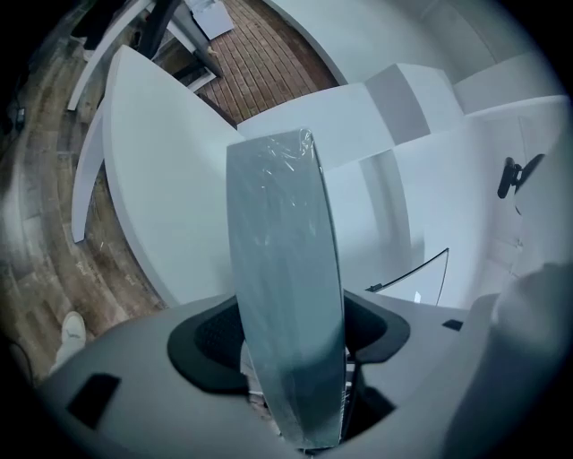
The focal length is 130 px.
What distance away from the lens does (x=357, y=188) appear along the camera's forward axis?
798 mm

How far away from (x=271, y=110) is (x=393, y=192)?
2.838ft

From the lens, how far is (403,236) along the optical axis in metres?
0.782

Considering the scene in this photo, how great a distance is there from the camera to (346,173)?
2.549ft

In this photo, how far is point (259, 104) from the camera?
69.1 cm

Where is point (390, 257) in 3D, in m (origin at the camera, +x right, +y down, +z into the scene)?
(0.819, 0.246, 0.917)

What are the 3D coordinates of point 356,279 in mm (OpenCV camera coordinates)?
(549, 421, 979)

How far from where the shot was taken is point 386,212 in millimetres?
824

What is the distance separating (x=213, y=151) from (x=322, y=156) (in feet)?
1.649

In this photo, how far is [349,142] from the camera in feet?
1.866

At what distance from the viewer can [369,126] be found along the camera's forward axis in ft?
1.758

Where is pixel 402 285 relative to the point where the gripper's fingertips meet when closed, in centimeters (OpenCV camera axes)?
(69.2, 30.7, 53.6)

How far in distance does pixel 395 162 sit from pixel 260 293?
2.989 ft

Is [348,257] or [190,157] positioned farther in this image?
[348,257]

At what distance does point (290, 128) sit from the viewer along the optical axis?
56.9cm

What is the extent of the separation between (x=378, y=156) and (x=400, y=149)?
0.165 m

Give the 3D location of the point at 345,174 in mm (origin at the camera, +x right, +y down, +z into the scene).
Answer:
(355, -331, 779)

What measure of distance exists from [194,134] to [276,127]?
1.643 ft

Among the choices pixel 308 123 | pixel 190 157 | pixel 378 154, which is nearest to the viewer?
pixel 190 157

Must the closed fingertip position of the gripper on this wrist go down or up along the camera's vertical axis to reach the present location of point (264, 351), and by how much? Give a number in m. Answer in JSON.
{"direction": "down", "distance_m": 0.041}

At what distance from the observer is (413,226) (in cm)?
68.4

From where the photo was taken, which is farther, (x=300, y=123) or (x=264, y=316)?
(x=300, y=123)

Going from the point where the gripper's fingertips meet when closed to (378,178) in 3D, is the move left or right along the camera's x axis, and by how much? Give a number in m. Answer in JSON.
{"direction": "right", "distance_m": 0.586}

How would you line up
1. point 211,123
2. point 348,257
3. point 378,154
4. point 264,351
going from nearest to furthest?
point 264,351, point 211,123, point 378,154, point 348,257

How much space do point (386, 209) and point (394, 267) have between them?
1.714 ft

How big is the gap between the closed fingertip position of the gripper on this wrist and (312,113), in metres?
0.756
